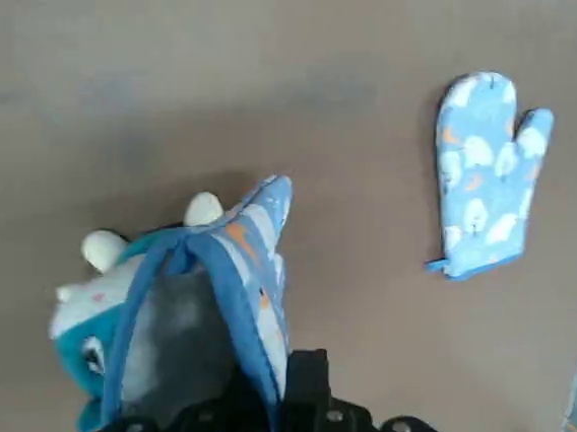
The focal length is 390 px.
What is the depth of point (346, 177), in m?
0.446
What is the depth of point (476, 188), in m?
0.491
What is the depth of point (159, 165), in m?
0.376
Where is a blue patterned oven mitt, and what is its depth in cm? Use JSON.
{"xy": [488, 169], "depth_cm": 48.6}
